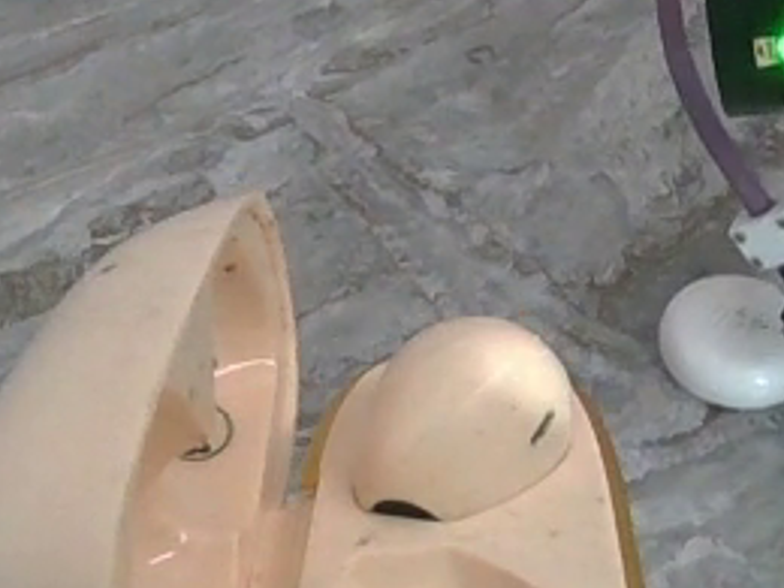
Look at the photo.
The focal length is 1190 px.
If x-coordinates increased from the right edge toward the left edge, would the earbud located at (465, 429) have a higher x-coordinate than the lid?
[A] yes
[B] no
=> B
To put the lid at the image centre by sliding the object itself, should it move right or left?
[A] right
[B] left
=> A
